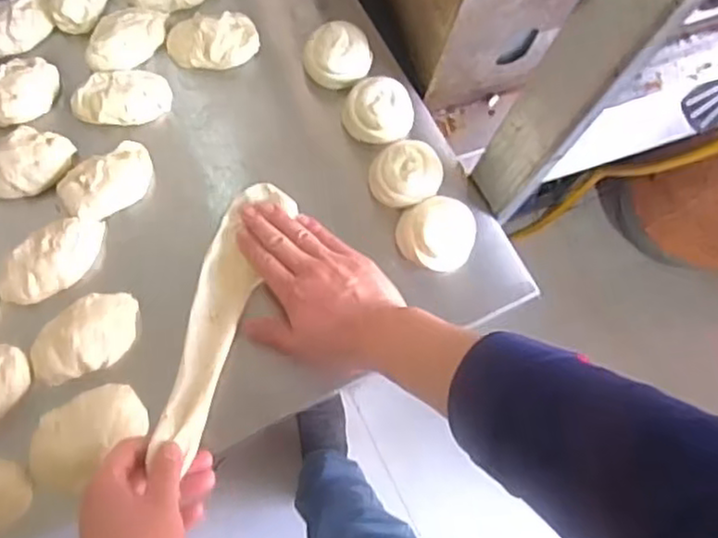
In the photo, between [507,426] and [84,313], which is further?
[84,313]

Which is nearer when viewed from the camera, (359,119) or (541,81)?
(541,81)

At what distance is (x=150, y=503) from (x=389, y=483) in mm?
1037

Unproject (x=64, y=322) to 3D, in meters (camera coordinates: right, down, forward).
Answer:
(-0.269, 0.049, 0.595)

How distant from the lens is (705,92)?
76.0cm

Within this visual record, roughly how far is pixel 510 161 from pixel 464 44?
0.129 metres

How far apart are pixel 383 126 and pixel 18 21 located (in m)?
0.408

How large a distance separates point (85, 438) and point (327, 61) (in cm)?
42.8

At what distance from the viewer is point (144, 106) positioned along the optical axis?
26.50 inches

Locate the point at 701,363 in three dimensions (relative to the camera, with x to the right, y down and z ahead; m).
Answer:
(0.743, 0.202, 1.669)

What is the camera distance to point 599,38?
1.442 ft

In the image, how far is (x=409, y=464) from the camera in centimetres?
145.8

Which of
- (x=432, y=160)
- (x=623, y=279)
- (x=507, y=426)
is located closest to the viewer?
(x=507, y=426)

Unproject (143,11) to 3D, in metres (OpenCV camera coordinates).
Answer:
(-0.238, -0.283, 0.708)

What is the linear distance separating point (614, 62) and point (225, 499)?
4.142 ft

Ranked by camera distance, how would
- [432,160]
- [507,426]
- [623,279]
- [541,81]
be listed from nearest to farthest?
1. [507,426]
2. [541,81]
3. [432,160]
4. [623,279]

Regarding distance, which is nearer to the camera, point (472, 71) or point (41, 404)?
point (41, 404)

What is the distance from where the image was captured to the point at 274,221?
2.115 ft

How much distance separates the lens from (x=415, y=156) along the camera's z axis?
0.656 metres

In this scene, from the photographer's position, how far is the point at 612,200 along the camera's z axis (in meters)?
1.669

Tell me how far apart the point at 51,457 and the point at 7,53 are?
0.429 m

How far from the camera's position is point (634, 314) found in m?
1.697

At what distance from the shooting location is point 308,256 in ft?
2.054
